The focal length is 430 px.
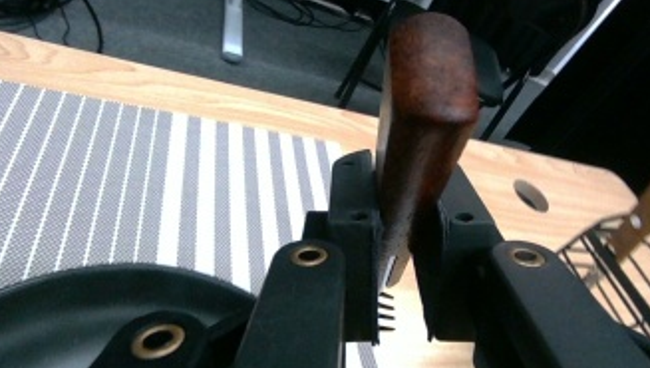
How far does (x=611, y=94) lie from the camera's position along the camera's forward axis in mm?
1283

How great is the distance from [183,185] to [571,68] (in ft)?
4.719

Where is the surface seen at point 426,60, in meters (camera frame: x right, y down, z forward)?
(0.015, -0.018, 0.061)

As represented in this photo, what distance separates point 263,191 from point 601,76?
1371 mm

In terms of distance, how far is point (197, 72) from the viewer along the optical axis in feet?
4.540

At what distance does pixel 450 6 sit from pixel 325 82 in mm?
867

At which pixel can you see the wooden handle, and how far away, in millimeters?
[426, 126], 60 millimeters

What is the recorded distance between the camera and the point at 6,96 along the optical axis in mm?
307

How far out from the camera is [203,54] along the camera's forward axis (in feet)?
4.776

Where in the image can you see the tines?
(384, 307)

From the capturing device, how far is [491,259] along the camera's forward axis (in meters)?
0.070

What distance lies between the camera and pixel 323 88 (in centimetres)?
159.2

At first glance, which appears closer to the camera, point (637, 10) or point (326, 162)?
point (326, 162)

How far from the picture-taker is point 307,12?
196.8 centimetres

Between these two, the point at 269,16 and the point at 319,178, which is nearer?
the point at 319,178

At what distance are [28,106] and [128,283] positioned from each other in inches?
6.52

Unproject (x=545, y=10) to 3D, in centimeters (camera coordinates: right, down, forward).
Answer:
(50.9, -39.9, 95.2)

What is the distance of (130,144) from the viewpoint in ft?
1.049
